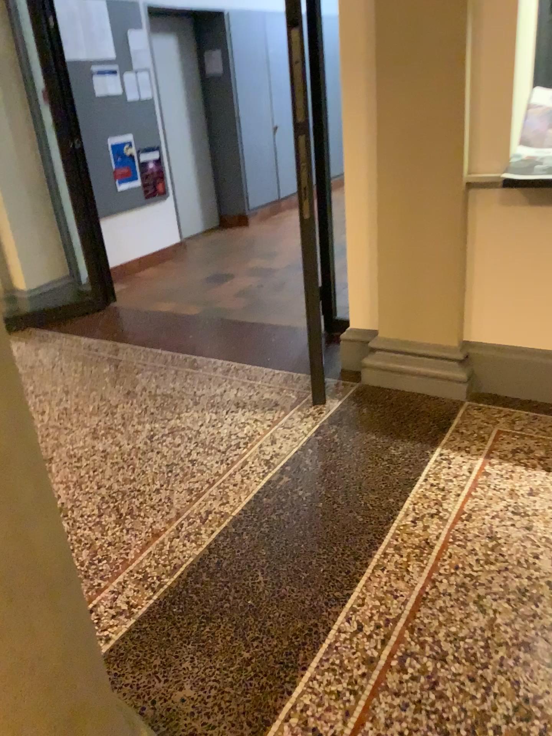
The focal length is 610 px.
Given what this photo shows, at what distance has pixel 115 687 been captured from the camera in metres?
1.56

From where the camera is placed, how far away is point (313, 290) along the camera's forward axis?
309 cm

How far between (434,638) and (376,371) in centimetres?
155

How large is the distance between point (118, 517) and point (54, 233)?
3.06m

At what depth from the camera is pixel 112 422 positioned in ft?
9.76

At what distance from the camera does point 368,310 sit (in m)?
3.04

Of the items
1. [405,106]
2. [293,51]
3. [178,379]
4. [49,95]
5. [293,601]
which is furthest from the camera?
[49,95]

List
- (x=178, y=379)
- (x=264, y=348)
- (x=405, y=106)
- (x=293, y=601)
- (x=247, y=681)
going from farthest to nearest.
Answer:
(x=264, y=348), (x=178, y=379), (x=405, y=106), (x=293, y=601), (x=247, y=681)

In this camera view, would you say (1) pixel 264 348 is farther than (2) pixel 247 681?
Yes

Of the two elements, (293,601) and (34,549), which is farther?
(293,601)

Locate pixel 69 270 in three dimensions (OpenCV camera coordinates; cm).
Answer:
(-161, -70, 478)

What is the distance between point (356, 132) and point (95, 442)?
1.82m

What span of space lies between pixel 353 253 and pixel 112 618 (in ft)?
6.39

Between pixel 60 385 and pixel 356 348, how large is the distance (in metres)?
1.68

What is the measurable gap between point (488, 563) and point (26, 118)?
4.09m

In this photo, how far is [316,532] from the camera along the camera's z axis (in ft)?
6.87

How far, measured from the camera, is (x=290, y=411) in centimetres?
290

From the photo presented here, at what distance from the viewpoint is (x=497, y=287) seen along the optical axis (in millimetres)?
2709

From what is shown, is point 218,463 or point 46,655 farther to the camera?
point 218,463

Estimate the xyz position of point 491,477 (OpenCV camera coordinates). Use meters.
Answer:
(0.81, 0.44, 2.27)

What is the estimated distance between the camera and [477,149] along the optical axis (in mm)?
2521

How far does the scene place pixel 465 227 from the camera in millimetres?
2678

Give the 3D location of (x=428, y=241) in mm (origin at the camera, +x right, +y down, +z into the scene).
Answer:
(684, -527, 2717)
